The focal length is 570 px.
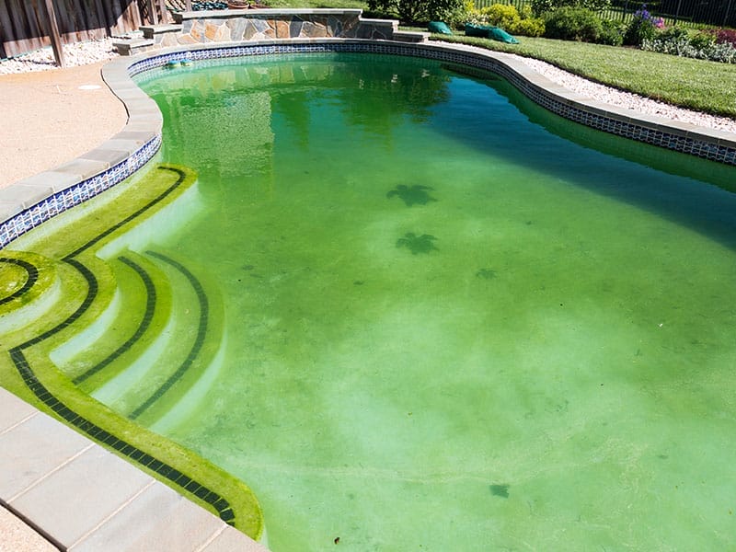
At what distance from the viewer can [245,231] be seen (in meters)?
6.54

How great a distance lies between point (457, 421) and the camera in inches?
161

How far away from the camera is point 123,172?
7.45m

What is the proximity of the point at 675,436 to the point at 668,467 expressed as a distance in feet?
1.08

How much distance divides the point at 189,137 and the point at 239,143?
0.97 metres

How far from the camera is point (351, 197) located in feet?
24.8

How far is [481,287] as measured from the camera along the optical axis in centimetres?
564

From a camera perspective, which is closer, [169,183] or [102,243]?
[102,243]

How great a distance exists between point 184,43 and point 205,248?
38.5ft

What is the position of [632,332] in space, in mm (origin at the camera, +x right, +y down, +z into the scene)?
(2342, 501, 5031)

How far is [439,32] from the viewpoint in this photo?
1747cm

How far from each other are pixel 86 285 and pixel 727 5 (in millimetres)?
25898

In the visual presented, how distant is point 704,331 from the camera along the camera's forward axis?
199 inches

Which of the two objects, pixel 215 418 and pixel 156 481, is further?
pixel 215 418

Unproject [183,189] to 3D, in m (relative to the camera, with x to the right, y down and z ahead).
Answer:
(-2.43, -1.13, 7.48)

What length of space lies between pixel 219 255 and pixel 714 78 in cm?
1189

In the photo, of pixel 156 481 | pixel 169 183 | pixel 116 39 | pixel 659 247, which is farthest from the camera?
pixel 116 39

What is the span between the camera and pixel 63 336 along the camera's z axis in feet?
15.1

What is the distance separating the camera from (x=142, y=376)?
4.34 metres

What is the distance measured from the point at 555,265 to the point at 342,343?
262cm

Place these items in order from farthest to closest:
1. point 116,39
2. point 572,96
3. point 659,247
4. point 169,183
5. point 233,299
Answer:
point 116,39
point 572,96
point 169,183
point 659,247
point 233,299

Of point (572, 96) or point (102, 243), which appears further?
point (572, 96)

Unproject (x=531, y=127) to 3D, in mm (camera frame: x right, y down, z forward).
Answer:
(3052, -2777, 10617)
